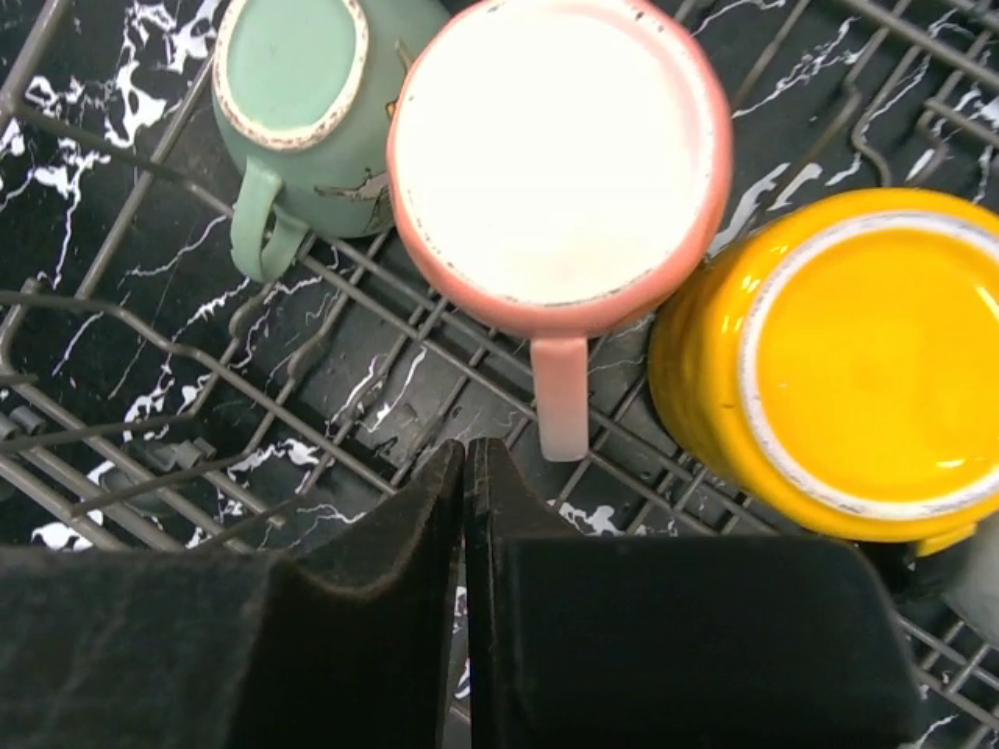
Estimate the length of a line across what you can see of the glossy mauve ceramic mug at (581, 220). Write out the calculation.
Real span ≈ 7.6 cm
Edges: (396, 112), (682, 280)
Span in pixels = √((682 - 396)² + (280 - 112)²) = 332 px
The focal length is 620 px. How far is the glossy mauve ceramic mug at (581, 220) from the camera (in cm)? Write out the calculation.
Distance from the camera = focal length × real span / span in pixels = 620 × 7.6 / 332 = 14.2 cm
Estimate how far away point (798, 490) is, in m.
0.140
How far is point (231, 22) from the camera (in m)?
0.166
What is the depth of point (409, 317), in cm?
24.7
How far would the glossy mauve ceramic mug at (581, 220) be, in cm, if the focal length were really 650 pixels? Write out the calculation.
Distance from the camera = focal length × real span / span in pixels = 650 × 7.6 / 332 = 14.9 cm
